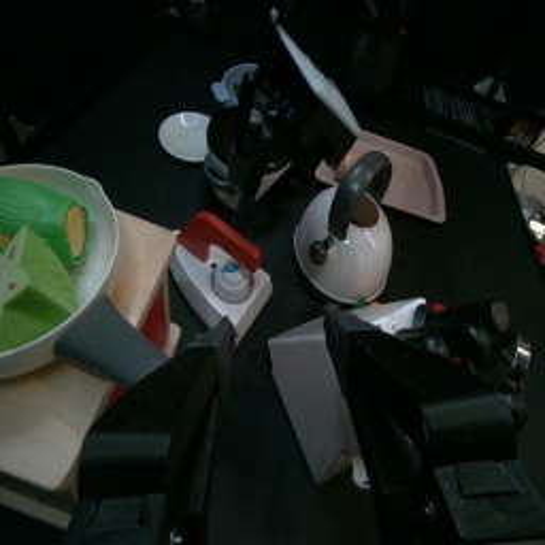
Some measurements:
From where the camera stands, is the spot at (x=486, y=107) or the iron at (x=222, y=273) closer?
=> The closer one is the iron at (x=222, y=273).
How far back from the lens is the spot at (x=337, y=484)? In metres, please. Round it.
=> Estimated at 0.31 metres.
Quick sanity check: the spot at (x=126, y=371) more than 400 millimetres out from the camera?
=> No.
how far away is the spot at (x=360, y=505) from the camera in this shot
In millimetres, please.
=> Close to 309 millimetres.
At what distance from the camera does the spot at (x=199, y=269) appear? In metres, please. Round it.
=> Roughly 0.37 metres.
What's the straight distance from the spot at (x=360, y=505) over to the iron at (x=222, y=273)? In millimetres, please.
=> 216 millimetres or so.
